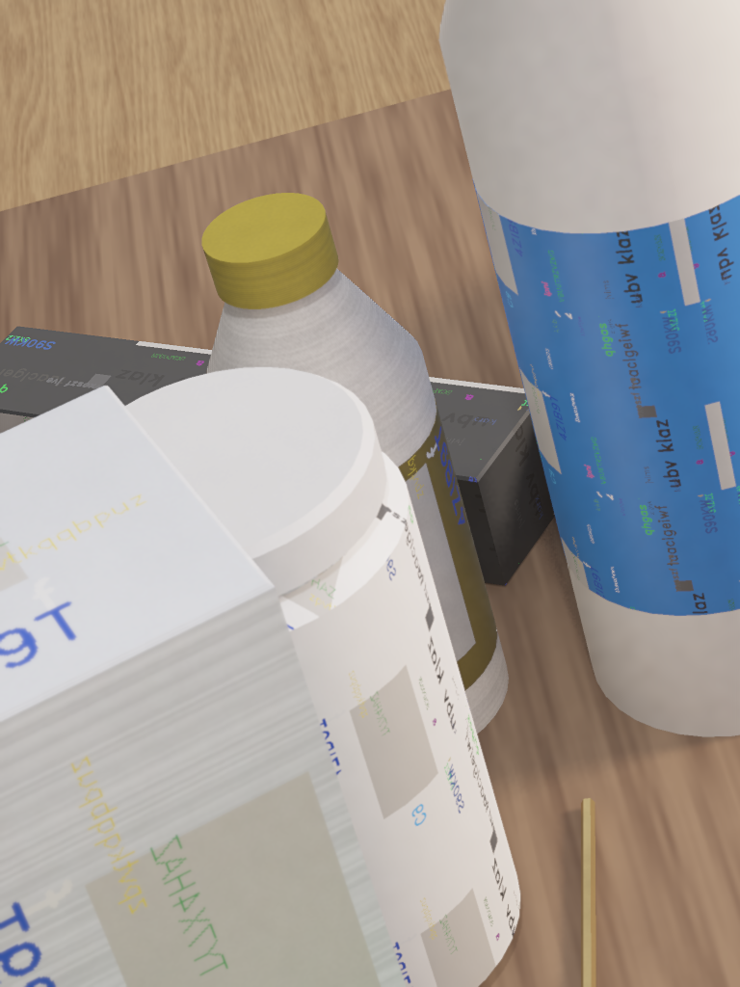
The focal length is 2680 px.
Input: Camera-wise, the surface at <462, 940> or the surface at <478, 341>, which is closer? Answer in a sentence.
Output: Between the surface at <478, 341> and the surface at <462, 940>, the nearer to the camera turns out to be the surface at <462, 940>.
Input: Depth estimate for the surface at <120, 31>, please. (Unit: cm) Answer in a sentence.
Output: The surface at <120, 31> has a depth from the camera of 311.6 centimeters.
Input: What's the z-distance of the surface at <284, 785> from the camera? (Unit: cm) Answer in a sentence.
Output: The surface at <284, 785> has a depth from the camera of 42.0 centimeters.
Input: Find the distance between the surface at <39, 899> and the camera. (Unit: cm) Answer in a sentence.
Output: Seen from the camera, the surface at <39, 899> lies at a depth of 41.0 centimeters.
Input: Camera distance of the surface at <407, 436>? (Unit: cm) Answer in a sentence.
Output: The picture puts the surface at <407, 436> at a depth of 64.0 centimeters.
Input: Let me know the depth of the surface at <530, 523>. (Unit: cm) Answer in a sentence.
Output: From where the picture was taken, the surface at <530, 523> is about 74.5 centimeters away.
